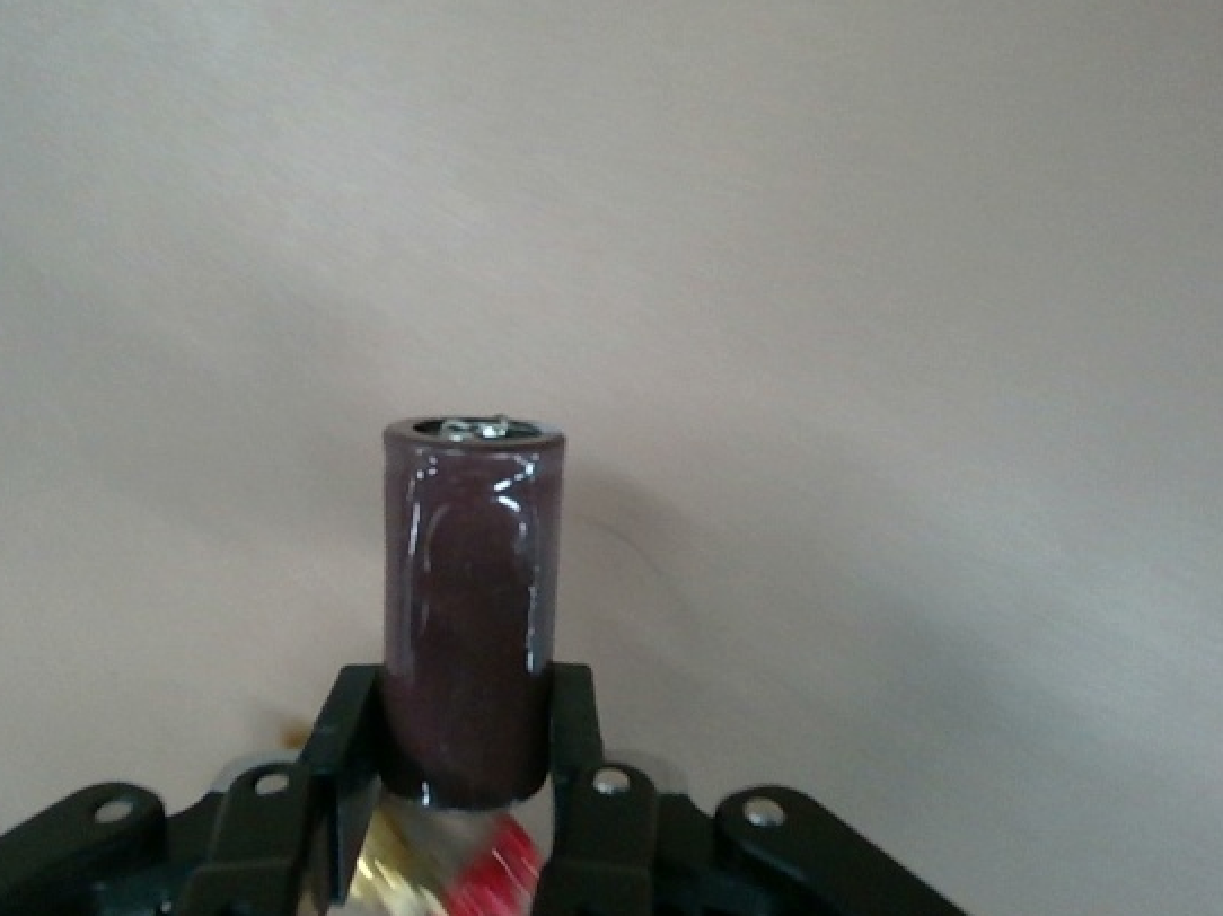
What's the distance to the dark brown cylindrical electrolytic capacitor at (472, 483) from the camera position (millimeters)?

Around 134 mm

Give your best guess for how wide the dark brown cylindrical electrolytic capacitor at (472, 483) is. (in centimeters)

Around 2.7 cm

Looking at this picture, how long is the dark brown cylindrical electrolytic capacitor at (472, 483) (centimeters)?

Around 6.3 cm

